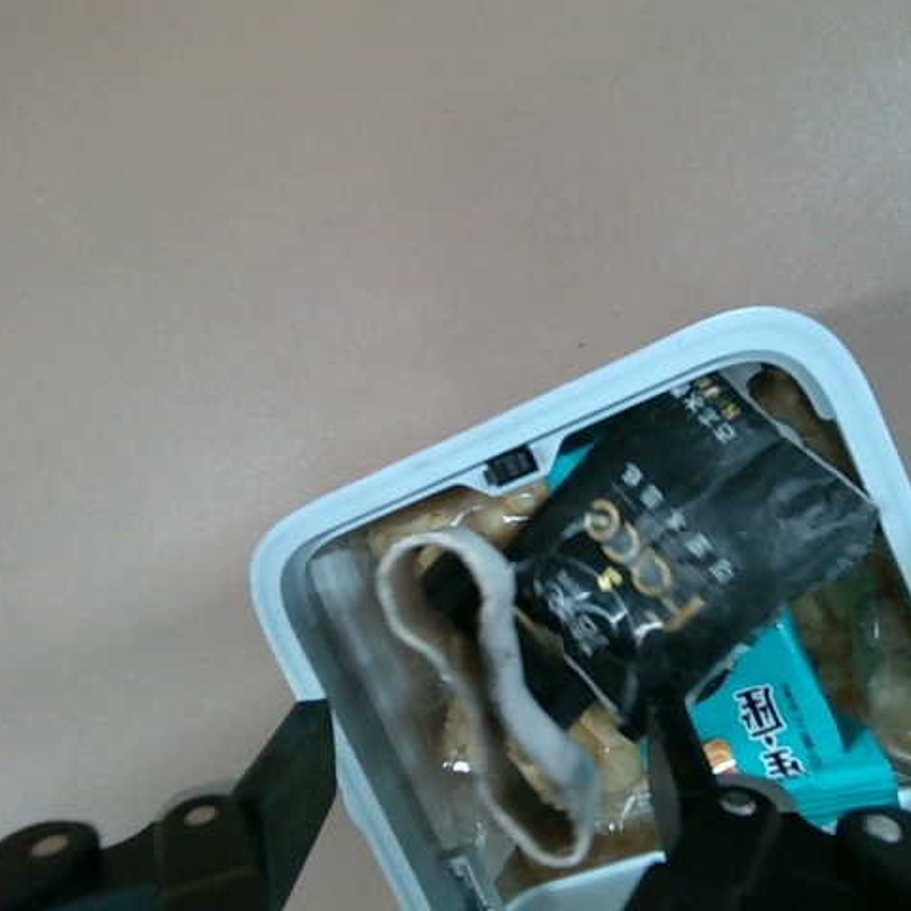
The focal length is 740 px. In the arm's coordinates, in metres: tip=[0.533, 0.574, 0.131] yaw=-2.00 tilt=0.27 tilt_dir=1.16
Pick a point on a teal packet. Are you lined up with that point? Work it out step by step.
Teal packet: at (790, 722)
Where the gripper would land: (494, 719)
Offset right in the picture ≈ 0.065 m
Offset up in the picture ≈ -0.001 m
Picture right, in the arm's axes = (cos(yaw), sin(yaw)) = (cos(-2.00), sin(-2.00)) = (-0.416, -0.909)
Picture up, in the arm's axes = (-sin(yaw), cos(yaw)) = (0.909, -0.416)
Move = offset right * picture right + offset up * picture up = 0.065 * (-0.416, -0.909) + (-0.001) * (0.909, -0.416) = (-0.028, -0.059) m
Target = tip + move = (0.533, 0.574) + (-0.028, -0.059) = (0.505, 0.515) m
Distance to move = sqrt((-0.028)^2 + (-0.059)^2) = 0.065 m
Lined up (within 0.02 m)? 0.065 >= 0.02, so no
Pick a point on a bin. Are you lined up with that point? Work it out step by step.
Bin: at (496, 798)
Where the gripper would land: (494, 719)
Offset right in the picture ≈ -0.001 m
Offset up in the picture ≈ -0.020 m
Picture right, in the arm's axes = (cos(yaw), sin(yaw)) = (cos(-2.00), sin(-2.00)) = (-0.416, -0.909)
Picture up, in the arm's axes = (-sin(yaw), cos(yaw)) = (0.909, -0.416)
Move = offset right * picture right + offset up * picture up = -0.001 * (-0.416, -0.909) + (-0.020) * (0.909, -0.416) = (-0.018, 0.009) m
Target = tip + move = (0.533, 0.574) + (-0.018, 0.009) = (0.515, 0.583) m
Distance to move = sqrt((-0.018)^2 + 0.009^2) = 0.02012 m
Lined up (within 0.02 m)? 0.02012 >= 0.02, so no
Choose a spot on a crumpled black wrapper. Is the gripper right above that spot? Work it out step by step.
Crumpled black wrapper: at (684, 549)
Where the gripper would land: (494, 719)
Offset right in the picture ≈ 0.042 m
Offset up in the picture ≈ 0.042 m
Picture right, in the arm's axes = (cos(yaw), sin(yaw)) = (cos(-2.00), sin(-2.00)) = (-0.416, -0.909)
Picture up, in the arm's axes = (-sin(yaw), cos(yaw)) = (0.909, -0.416)
Move = offset right * picture right + offset up * picture up = 0.042 * (-0.416, -0.909) + 0.042 * (0.909, -0.416) = (0.021, -0.056) m
Target = tip + move = (0.533, 0.574) + (0.021, -0.056) = (0.554, 0.518) m
Distance to move = sqrt(0.021^2 + (-0.056)^2) = 0.060 m
Lined up (within 0.02 m)? 0.060 >= 0.02, so no
